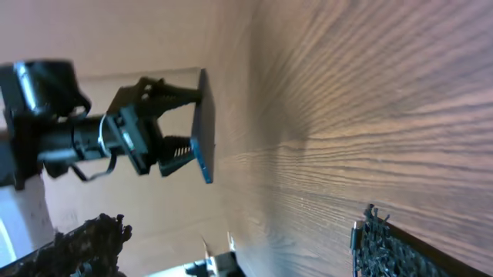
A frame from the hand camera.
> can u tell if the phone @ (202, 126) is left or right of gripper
Left.
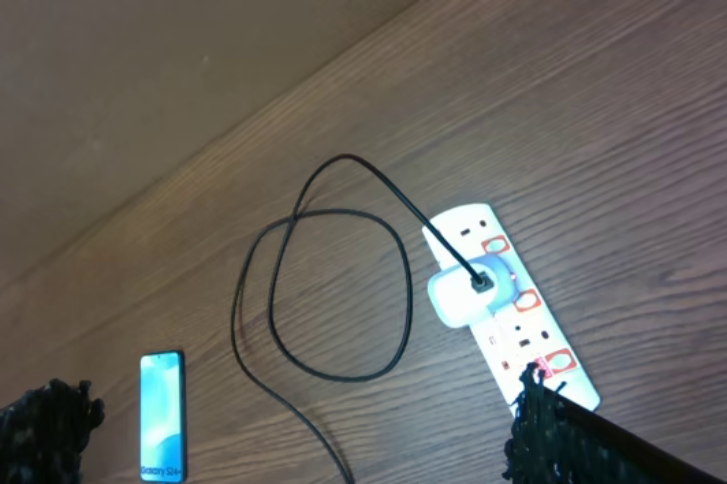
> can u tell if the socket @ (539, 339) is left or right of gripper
Right.
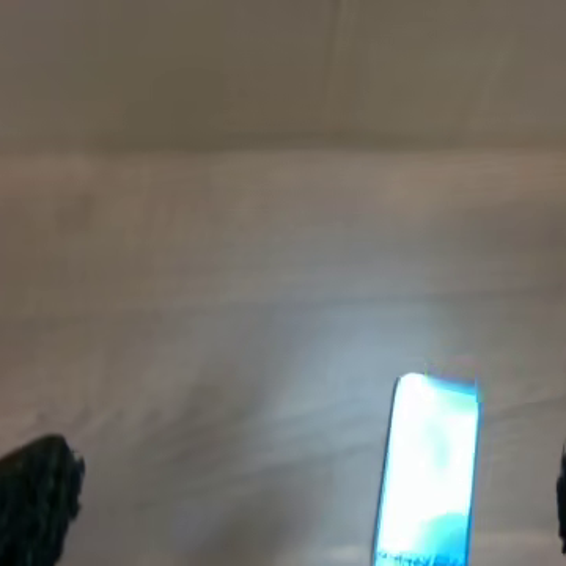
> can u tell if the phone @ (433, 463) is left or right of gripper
Right.
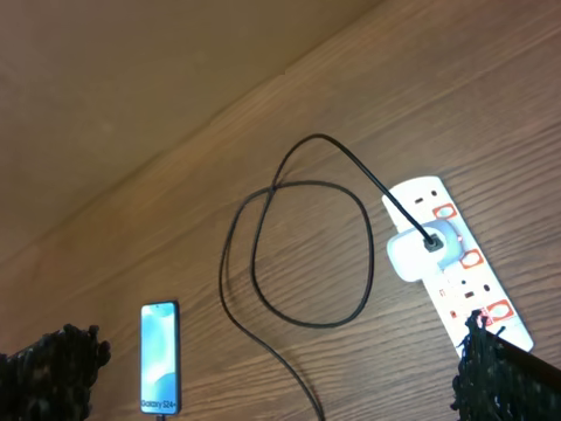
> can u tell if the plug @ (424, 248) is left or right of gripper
Right.
